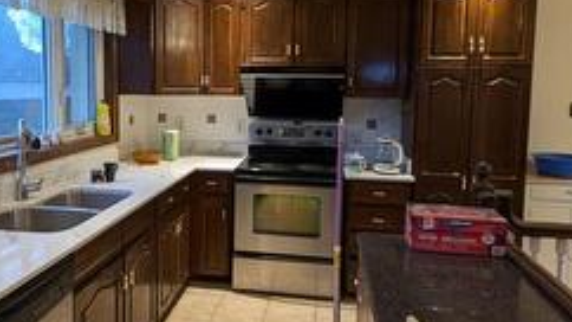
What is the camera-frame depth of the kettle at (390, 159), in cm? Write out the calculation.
Edges: (388, 138), (388, 175)
Physical size parallel to the image plane ≈ 27.2 cm
Apparent size = 175 − 138 = 37 px
Focal length ≈ 510 px
Depth = focal length × physical size ÷ apparent size = 510 × 27.2 ÷ 37 = 374.9 cm
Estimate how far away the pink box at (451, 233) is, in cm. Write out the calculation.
Edges: (405, 226), (510, 234)
Physical size parallel to the image plane ≈ 38.3 cm
Apparent size = √((510 − 405)² + (234 − 226)²) = 105 px
Depth = focal length × physical size ÷ apparent size = 510 × 38.3 ÷ 105 = 186.0 cm
